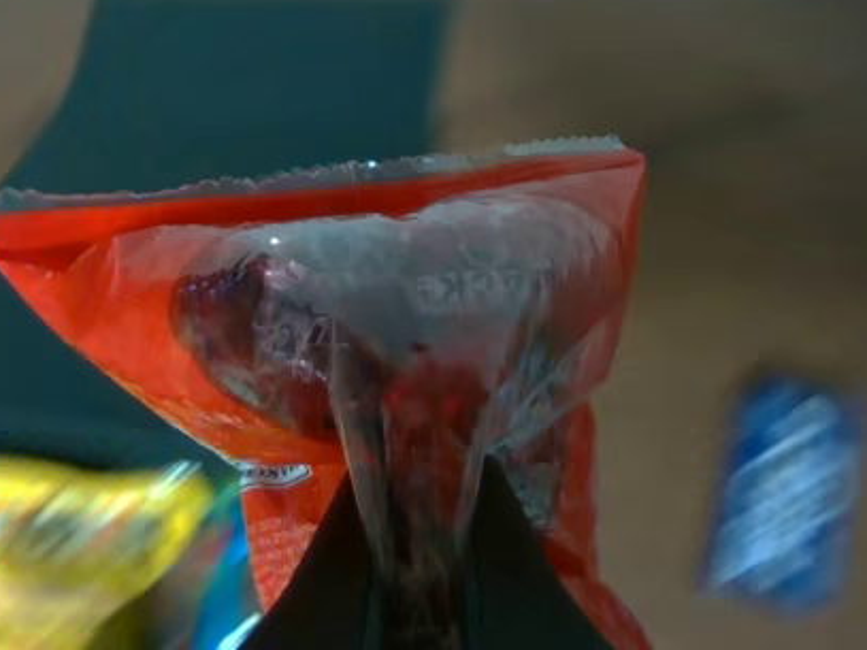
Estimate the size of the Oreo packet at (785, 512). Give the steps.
True size ≈ 8.9 cm
Opposite edges: (768, 606), (810, 382)
Apparent size = sqrt((810 - 768)^2 + (606 - 382)^2) = 228 px
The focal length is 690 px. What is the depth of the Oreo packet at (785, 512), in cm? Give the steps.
Distance = focal length * true size / apparent size = 690 * 8.9 / 228 = 26.9 cm
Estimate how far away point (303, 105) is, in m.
0.346
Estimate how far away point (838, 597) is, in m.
0.263
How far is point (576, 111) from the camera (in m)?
0.326
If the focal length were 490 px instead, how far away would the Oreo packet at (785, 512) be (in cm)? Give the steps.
Distance = focal length * true size / apparent size = 490 * 8.9 / 228 = 19.1 cm
